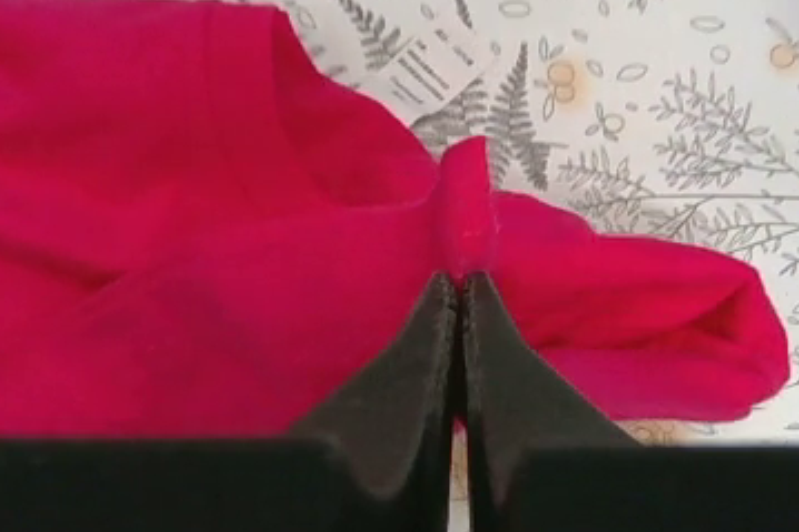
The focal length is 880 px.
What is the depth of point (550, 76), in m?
0.294
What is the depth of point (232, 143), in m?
0.252
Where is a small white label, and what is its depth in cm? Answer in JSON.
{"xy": [439, 61], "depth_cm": 29.1}
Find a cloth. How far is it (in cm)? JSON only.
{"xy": [54, 214], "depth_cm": 24.3}
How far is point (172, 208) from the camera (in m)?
0.250
